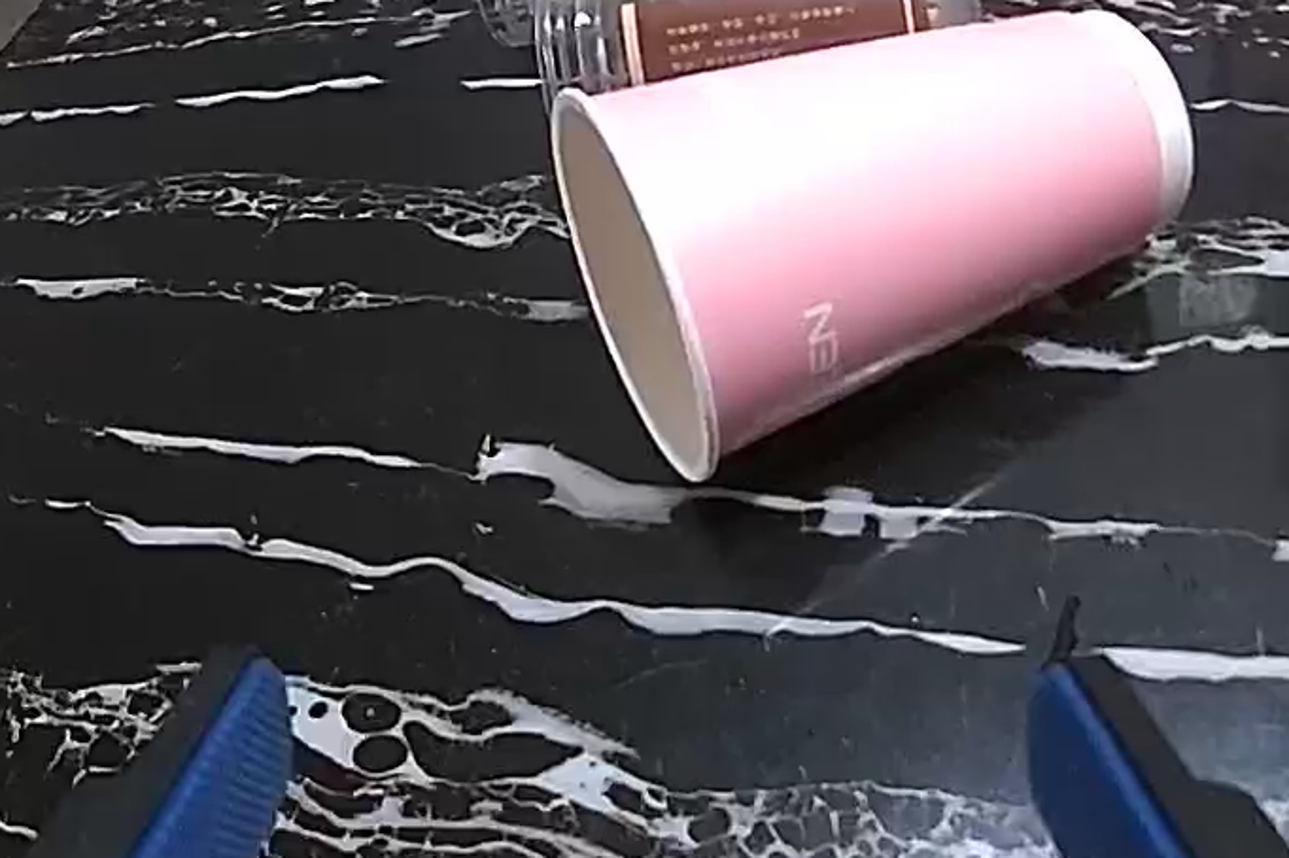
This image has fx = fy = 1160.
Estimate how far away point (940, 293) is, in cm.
23.8
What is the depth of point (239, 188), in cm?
38.2
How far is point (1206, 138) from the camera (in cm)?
31.5
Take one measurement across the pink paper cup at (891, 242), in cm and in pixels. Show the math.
True size ≈ 14.9 cm
Edges: (587, 293), (1186, 193)
Apparent size = √((1186 - 587)² + (293 - 193)²) = 607 px
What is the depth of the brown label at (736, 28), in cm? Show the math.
True size ≈ 8.0 cm
Edges: (622, 45), (918, 3)
Apparent size = √((918 - 622)² + (45 - 3)²) = 299 px
Depth = focal length × true size / apparent size = 1160 × 8.0 / 299 = 31.0 cm
